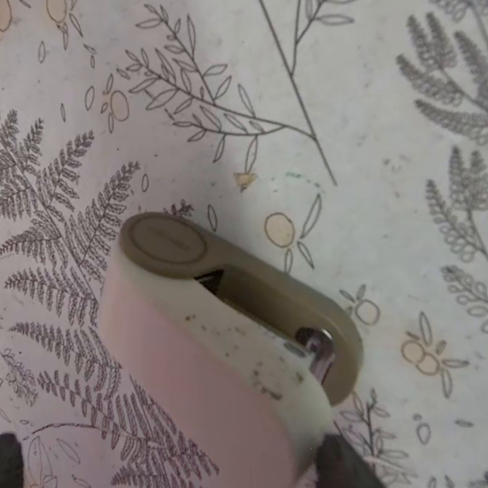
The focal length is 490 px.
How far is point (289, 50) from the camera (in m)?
0.114
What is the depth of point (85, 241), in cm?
16.3
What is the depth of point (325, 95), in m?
0.112
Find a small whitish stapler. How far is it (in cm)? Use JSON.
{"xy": [238, 347], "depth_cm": 9.7}
